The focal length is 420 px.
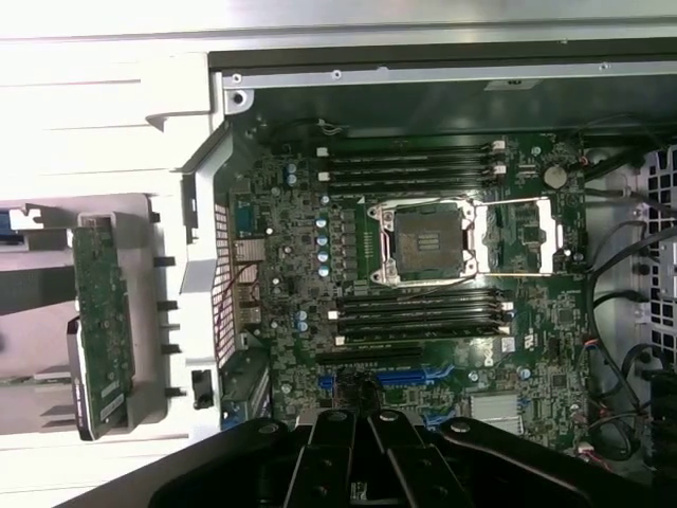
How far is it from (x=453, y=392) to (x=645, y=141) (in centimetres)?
28.0

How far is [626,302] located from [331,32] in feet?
1.200

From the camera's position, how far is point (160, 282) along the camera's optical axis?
1.228 ft

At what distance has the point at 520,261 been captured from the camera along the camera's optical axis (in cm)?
36.2

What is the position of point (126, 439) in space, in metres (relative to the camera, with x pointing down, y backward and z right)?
(0.165, -0.377, -0.193)

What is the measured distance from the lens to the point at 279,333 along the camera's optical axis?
0.359 meters

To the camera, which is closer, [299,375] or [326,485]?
[326,485]

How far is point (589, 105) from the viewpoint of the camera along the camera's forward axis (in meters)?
0.284

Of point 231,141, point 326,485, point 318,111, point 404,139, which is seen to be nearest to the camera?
point 326,485

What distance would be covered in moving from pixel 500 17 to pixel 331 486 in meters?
0.421

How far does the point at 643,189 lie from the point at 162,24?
1.503 ft

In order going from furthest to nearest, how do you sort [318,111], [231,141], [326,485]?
[318,111] → [231,141] → [326,485]

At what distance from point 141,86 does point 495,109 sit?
228mm

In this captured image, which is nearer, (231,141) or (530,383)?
(231,141)

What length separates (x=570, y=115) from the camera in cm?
31.5

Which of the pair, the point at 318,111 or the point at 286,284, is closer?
the point at 318,111

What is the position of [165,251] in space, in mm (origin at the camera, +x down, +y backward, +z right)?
(-7, -373, -155)

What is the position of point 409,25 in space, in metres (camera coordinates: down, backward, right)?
(-0.209, -0.372, 0.065)

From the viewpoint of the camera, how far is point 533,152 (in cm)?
36.0

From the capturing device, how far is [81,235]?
11.53 inches

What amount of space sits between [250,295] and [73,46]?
0.901 ft

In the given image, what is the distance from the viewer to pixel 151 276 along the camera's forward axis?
0.369m

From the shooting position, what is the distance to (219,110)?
207 millimetres
